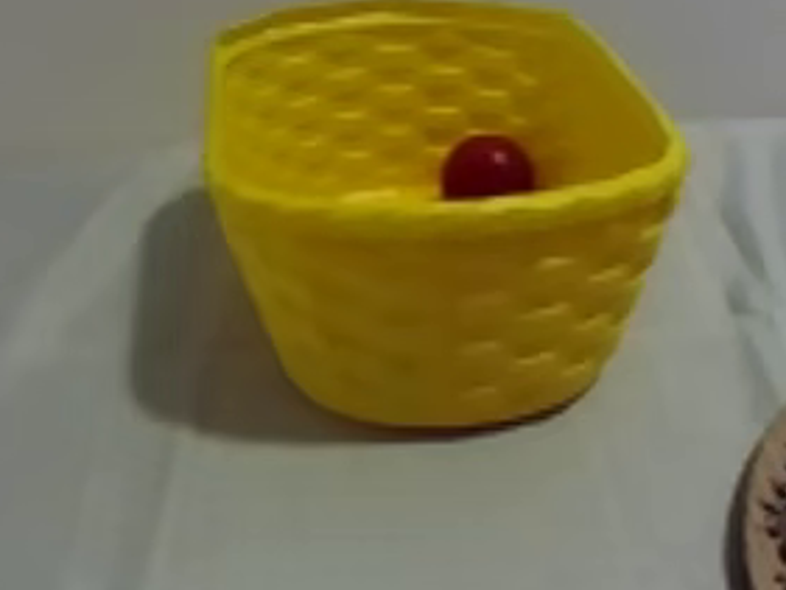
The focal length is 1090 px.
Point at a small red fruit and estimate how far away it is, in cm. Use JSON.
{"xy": [490, 163], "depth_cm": 54.1}
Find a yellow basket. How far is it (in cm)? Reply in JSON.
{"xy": [443, 306], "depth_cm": 39.2}
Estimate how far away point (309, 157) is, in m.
0.574
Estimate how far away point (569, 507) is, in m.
0.405
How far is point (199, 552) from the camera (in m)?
0.410
